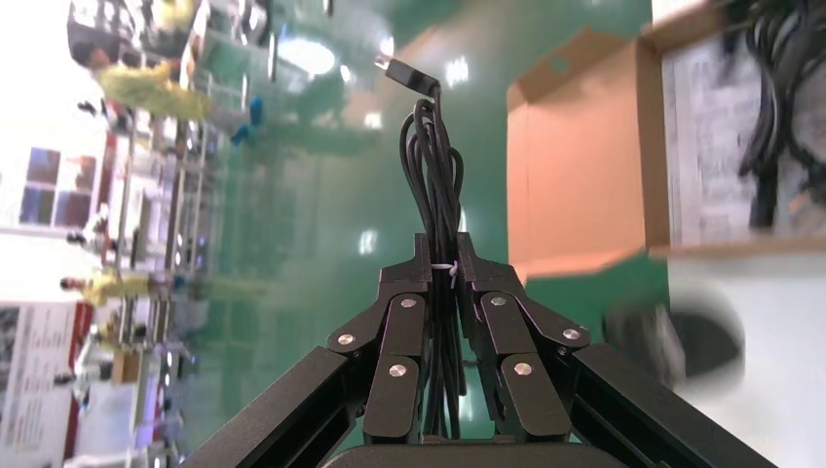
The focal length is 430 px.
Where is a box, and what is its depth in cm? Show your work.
Position in the image: (589, 214)
Endpoints: (643, 32), (667, 254)
Span in the image = √((667 - 643)² + (254 - 32)²) = 223 px
True span ≈ 23.5 cm
Depth = focal length × true span / span in the image = 430 × 23.5 / 223 = 45.3 cm
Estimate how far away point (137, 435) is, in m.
3.43
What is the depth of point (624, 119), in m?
0.45
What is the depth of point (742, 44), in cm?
40.5
